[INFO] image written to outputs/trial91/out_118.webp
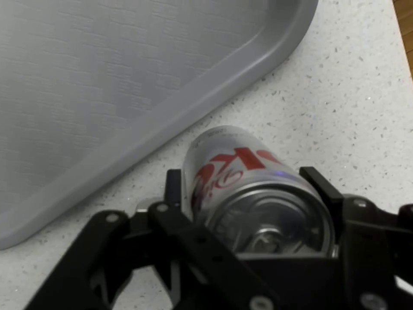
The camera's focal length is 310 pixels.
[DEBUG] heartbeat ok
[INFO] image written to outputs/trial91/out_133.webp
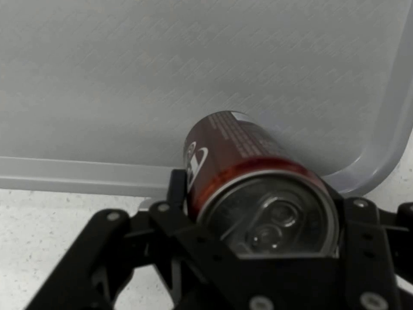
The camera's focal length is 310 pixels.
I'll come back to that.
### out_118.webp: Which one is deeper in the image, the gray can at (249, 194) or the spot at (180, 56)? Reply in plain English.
The spot at (180, 56), by depth.

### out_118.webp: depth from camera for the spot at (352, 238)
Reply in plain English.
Close to 9.5 centimetres.

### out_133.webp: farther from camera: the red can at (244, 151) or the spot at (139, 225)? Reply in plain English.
The red can at (244, 151) lies farther out.

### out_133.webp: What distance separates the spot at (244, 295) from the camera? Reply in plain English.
About 7.3 centimetres from the camera.

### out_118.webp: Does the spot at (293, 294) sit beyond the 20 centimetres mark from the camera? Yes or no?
No.

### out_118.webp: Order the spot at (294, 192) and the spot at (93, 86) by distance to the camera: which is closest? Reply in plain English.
Looks like the spot at (294, 192).

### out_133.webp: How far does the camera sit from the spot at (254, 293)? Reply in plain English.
I'd estimate 7.4 centimetres.

